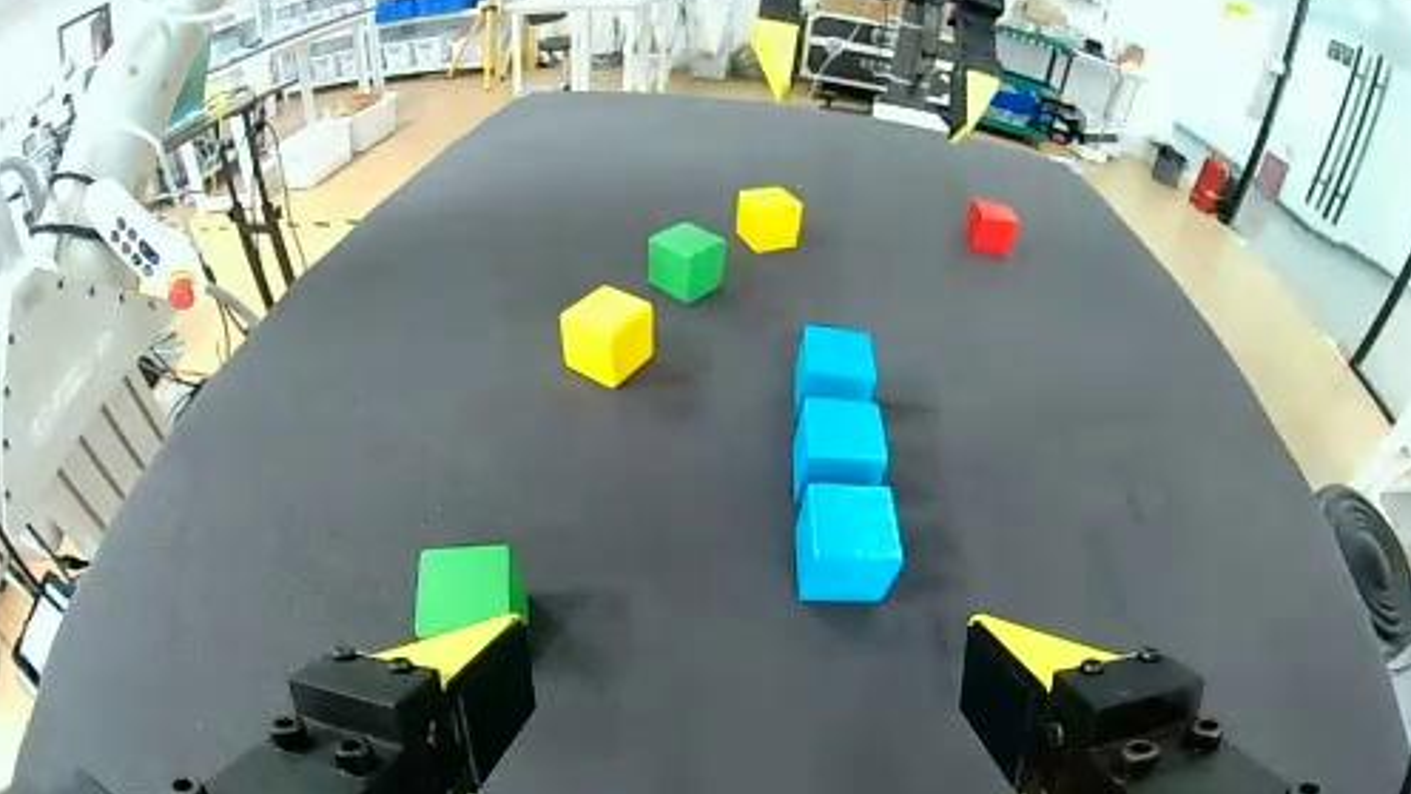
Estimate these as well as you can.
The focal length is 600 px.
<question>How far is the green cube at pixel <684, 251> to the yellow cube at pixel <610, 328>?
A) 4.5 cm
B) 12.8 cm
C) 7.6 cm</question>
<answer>C</answer>
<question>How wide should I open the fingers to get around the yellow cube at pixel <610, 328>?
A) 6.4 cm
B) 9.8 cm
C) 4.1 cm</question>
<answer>C</answer>
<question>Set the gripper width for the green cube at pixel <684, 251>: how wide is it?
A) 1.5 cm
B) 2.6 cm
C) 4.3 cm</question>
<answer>C</answer>
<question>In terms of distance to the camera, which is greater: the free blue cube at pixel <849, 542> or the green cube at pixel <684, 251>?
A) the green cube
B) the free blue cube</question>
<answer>A</answer>
